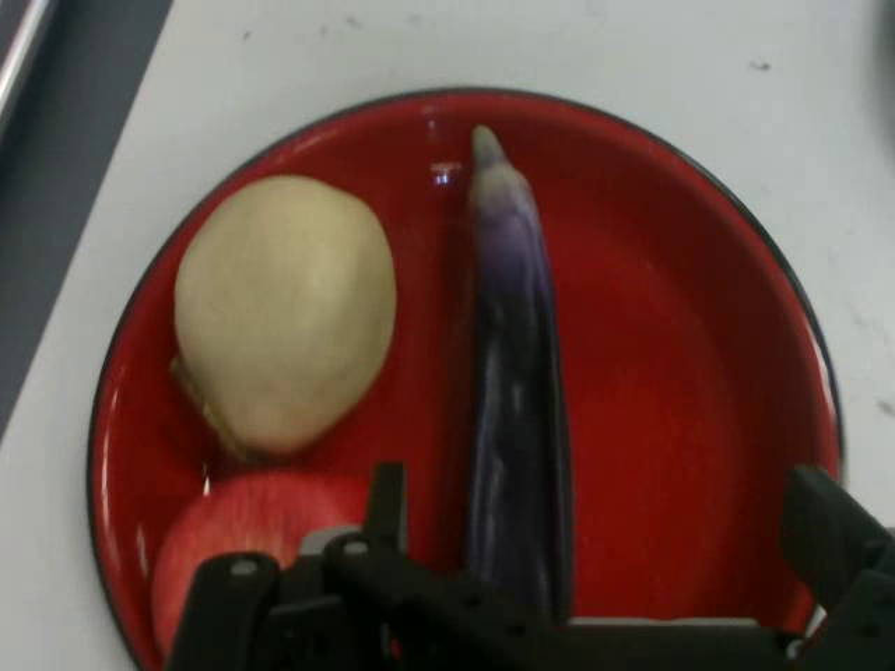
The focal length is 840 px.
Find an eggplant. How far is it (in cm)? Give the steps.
Location: (513, 393)
Opposite edges: (477, 375), (561, 375)
Size in pixels = 561 - 477 = 84 px
Physical size ≈ 2.8 cm
Distance from the camera = focal length × physical size / size in pixels = 840 × 2.8 / 84 = 28.0 cm
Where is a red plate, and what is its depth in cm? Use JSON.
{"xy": [699, 364], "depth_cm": 30.1}
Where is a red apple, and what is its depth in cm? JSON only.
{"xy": [224, 537], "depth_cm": 25.6}
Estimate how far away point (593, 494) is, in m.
0.296
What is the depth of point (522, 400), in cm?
27.8
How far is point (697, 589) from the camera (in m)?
0.281
